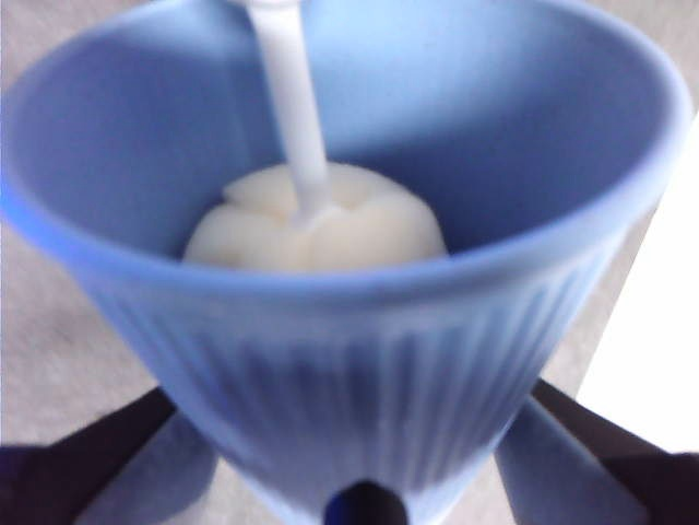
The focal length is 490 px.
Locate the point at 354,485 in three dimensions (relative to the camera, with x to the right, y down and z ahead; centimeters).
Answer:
(-0.1, 3.4, 7.5)

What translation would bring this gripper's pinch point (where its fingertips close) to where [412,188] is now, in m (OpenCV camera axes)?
(0.014, -0.044, -0.011)

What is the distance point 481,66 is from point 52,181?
3.14 inches

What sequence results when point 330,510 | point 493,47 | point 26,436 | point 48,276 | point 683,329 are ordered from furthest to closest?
point 683,329 → point 26,436 → point 48,276 → point 493,47 → point 330,510

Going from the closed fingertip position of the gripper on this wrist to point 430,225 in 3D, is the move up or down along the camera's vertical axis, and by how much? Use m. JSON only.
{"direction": "up", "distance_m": 0.034}

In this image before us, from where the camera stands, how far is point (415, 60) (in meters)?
0.10

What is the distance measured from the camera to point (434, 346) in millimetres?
57

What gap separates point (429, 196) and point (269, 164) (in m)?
0.04

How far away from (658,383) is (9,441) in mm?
715

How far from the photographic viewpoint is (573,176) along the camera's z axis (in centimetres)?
8.8

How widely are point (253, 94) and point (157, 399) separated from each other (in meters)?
0.07

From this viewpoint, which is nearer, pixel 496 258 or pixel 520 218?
pixel 496 258

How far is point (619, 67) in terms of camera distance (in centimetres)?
8.1

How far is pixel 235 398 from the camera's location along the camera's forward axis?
0.07 metres

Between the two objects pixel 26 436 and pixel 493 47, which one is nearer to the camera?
pixel 493 47

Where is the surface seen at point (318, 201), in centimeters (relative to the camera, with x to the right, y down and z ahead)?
(-0.9, -1.3, 10.6)

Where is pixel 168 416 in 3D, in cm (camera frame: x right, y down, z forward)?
(-3.2, 2.6, 8.3)

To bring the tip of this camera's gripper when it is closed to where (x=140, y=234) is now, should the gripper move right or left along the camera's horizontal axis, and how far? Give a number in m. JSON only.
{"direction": "left", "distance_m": 0.041}

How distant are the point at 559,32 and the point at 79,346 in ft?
0.64

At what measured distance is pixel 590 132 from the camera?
0.09 meters

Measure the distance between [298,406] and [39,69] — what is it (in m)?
0.07

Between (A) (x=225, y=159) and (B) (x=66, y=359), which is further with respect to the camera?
(B) (x=66, y=359)

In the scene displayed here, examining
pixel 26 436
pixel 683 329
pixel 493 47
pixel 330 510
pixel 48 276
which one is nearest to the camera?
pixel 330 510

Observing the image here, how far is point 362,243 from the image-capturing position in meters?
0.10

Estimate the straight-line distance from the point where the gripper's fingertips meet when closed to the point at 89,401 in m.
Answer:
0.14

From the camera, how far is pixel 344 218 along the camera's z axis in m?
0.10

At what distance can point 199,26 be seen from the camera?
9.7 centimetres
